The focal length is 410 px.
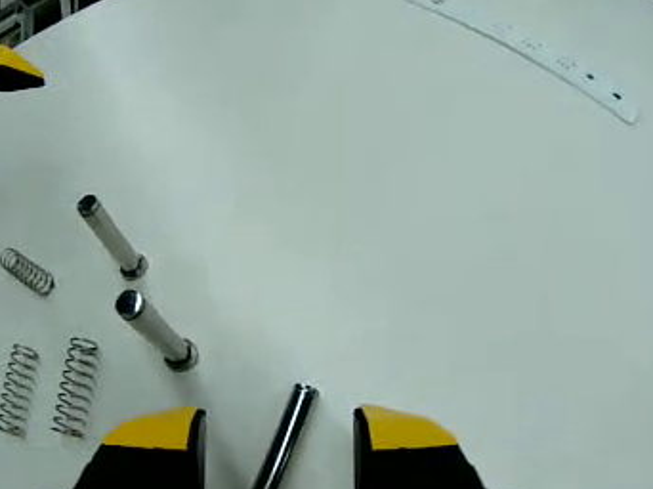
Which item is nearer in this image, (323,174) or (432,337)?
(432,337)

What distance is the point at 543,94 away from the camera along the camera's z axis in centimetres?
29.0

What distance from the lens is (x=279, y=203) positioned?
235 mm

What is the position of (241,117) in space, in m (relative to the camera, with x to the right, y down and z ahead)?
(-0.063, -0.096, 0.287)

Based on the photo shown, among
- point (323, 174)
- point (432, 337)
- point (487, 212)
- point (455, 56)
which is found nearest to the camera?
point (432, 337)

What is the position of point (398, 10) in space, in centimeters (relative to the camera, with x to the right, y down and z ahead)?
(8.6, -25.7, 38.9)

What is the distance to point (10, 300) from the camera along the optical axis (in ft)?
0.66

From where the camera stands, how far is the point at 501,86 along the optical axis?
29.6 cm

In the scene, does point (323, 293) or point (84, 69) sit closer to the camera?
point (323, 293)

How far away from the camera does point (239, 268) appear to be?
0.21 m

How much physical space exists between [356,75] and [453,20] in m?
0.17

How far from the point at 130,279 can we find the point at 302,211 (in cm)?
10.7

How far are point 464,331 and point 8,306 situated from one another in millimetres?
272

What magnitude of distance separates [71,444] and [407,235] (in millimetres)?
209

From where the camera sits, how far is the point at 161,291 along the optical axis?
0.20m

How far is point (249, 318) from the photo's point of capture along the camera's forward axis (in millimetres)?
194

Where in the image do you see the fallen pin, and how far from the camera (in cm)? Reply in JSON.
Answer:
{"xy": [283, 447], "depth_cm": 15.0}

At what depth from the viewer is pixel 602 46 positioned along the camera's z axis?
34.8 cm
